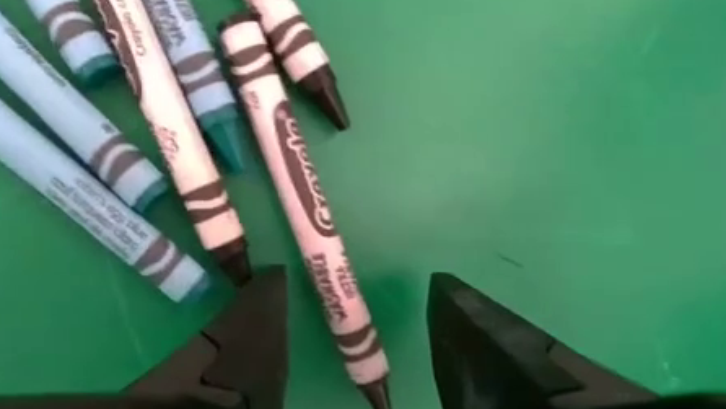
**Less than 8 centimetres between the lens and pixel [225, 378]?**
Yes.

**Based on this photo, what's the distance between pixel [682, 326] and pixel [225, 378]?**
13.0 centimetres.

**What's the camera's distance to pixel [546, 136]?**
13.4 centimetres.

**Which has more distance from the camera: pixel [34, 100] or pixel [682, 326]?**
Pixel [682, 326].

